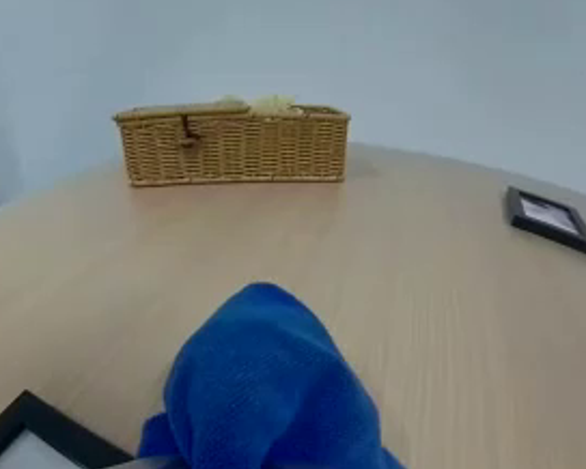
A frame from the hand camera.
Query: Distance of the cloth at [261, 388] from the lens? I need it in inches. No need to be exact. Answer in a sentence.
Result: The cloth at [261, 388] has a depth from the camera of 3 in.
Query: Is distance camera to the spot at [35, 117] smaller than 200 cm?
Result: Yes.
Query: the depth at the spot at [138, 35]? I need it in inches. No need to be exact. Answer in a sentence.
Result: The distance between the lens and the spot at [138, 35] is 30 in.
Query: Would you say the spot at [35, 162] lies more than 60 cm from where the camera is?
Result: Yes.
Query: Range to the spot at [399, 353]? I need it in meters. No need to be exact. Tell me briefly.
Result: The spot at [399, 353] is at a depth of 0.18 m.
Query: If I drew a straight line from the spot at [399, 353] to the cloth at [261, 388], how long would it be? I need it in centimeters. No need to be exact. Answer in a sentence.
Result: The vector from the spot at [399, 353] to the cloth at [261, 388] has a length of 12 cm.
